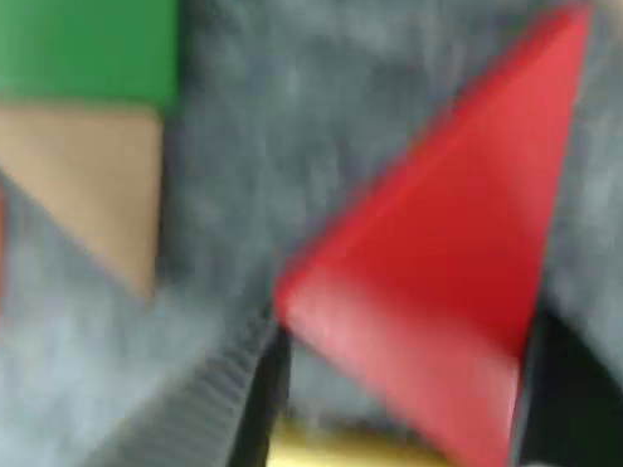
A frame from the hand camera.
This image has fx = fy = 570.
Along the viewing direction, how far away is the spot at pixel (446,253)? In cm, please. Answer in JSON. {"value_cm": 10.2}
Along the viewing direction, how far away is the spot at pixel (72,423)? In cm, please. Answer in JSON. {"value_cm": 13.1}
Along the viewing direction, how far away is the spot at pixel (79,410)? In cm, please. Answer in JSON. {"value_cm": 12.9}
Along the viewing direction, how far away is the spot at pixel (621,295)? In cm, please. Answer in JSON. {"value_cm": 11.6}
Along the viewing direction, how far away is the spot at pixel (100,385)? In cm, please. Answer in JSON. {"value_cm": 12.6}
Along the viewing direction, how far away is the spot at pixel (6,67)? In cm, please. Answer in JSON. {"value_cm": 8.8}
